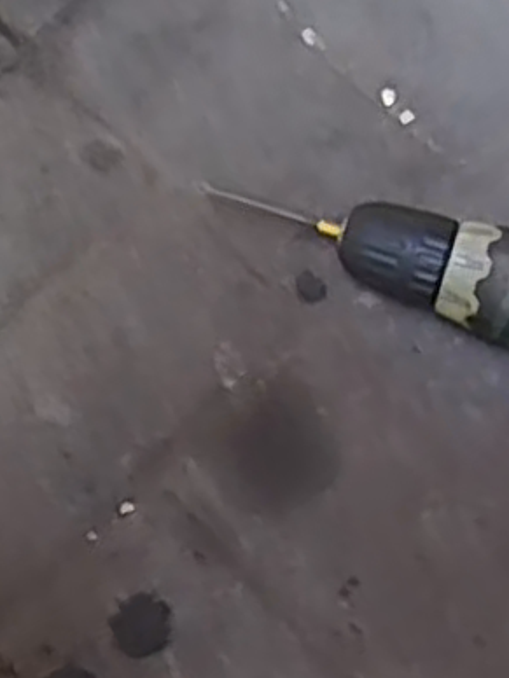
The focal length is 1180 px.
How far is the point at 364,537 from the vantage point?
51.6cm

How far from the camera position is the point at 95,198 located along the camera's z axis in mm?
566

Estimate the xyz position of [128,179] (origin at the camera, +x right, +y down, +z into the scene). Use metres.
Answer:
(-0.060, -0.076, 0.567)

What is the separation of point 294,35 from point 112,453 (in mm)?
222

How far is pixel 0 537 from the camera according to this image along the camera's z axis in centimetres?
53.1

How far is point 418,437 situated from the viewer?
527 mm

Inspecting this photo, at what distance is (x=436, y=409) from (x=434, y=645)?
0.339ft

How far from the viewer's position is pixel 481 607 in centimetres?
50.3

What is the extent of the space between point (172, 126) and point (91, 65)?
5.4cm

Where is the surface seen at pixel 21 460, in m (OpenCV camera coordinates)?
(-0.103, 0.054, 0.536)

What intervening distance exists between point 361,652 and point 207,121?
25.8cm

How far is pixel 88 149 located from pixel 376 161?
0.14 metres

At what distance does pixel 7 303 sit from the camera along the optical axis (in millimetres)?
556

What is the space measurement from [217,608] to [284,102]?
241mm

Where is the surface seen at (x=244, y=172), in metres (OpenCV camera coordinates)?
(-0.005, -0.080, 0.565)

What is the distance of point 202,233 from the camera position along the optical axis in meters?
0.56

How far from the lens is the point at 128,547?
0.52 m

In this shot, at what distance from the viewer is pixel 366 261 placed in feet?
1.69
